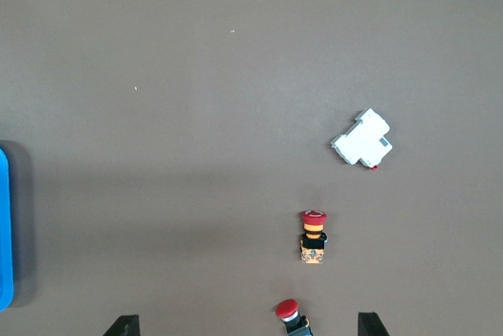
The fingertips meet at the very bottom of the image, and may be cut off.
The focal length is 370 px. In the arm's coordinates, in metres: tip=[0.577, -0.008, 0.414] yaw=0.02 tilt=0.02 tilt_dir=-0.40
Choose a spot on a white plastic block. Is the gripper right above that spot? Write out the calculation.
White plastic block: pixel (363, 145)
Going straight down, the gripper lands at: (259, 190)
Error right in the picture: about 0.154 m
Error up in the picture: about 0.070 m
Picture right, in the arm's axes = (cos(yaw), sin(yaw)) = (cos(0.02), sin(0.02)) = (1.000, 0.020)
Picture up, in the arm's axes = (-sin(yaw), cos(yaw)) = (-0.020, 1.000)
Move = error right * picture right + error up * picture up = 0.154 * (1.000, 0.020) + 0.070 * (-0.020, 1.000) = (0.153, 0.073) m
Goal = tip + move = (0.577, -0.008) + (0.153, 0.073) = (0.730, 0.065) m
Length of the move = sqrt(0.153^2 + 0.073^2) = 0.170 m
Lined up (within 0.02 m)? 0.170 >= 0.02, so no
